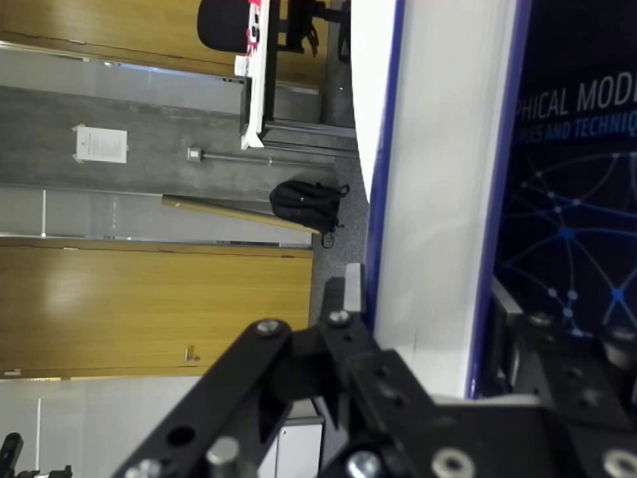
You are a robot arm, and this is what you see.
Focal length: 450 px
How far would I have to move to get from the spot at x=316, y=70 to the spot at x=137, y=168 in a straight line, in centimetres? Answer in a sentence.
The spot at x=137, y=168 lies at a distance from the spot at x=316, y=70 of about 155.1 cm.
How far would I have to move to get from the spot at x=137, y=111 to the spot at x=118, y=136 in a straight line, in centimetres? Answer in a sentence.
The spot at x=118, y=136 lies at a distance from the spot at x=137, y=111 of about 20.7 cm.
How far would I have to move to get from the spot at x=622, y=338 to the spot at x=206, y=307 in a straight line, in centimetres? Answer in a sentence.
The spot at x=206, y=307 lies at a distance from the spot at x=622, y=338 of about 367.5 cm.
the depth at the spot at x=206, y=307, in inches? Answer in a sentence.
The distance from the camera to the spot at x=206, y=307 is 142.6 in.
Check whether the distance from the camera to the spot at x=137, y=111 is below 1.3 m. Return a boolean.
false
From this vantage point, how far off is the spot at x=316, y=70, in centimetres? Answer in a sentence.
The spot at x=316, y=70 sits 357.1 cm from the camera.
